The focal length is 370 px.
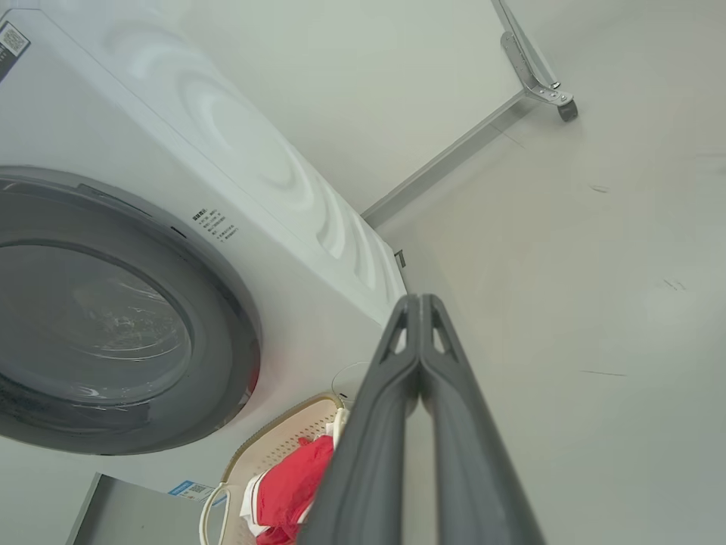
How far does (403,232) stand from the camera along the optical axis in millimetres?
1135

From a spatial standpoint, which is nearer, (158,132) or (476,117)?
(158,132)

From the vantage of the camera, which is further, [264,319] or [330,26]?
[330,26]

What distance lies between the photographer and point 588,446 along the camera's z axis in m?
0.428

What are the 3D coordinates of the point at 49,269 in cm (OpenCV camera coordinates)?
(-40.2, -0.3, 51.4)

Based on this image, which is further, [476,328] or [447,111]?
[447,111]

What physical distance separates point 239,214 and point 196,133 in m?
0.127

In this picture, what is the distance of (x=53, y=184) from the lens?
16.62 inches

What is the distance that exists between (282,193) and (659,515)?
67.0cm

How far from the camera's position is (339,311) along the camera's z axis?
583mm

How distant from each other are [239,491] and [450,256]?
660 millimetres

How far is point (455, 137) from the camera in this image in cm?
108.3

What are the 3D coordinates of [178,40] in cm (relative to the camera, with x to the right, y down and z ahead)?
(-31.6, -39.8, 69.7)

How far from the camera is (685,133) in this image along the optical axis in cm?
63.2

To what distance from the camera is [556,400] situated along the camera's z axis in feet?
1.625

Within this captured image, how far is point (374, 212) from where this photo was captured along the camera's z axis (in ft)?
3.937

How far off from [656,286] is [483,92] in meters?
0.738

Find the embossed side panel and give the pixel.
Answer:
(262,167)
